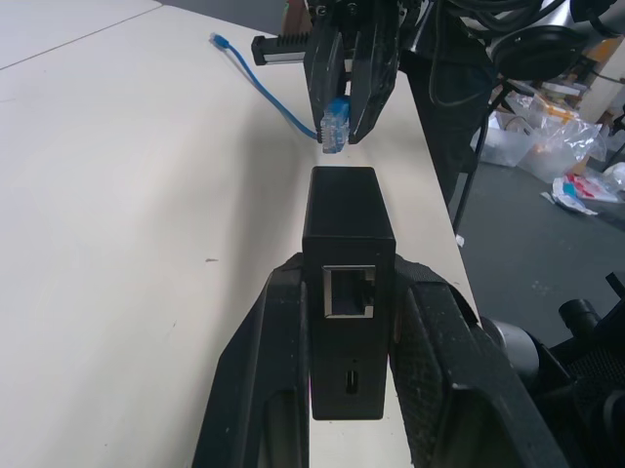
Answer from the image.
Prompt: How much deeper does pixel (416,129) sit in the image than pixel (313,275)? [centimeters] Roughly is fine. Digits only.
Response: 36

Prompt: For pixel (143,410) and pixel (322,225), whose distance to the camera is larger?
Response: pixel (143,410)

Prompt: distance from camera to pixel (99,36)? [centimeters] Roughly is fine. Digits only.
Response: 42

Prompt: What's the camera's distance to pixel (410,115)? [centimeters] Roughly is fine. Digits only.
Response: 47

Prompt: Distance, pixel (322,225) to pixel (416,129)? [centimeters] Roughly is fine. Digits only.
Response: 40

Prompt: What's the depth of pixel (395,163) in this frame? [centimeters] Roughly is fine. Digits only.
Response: 36

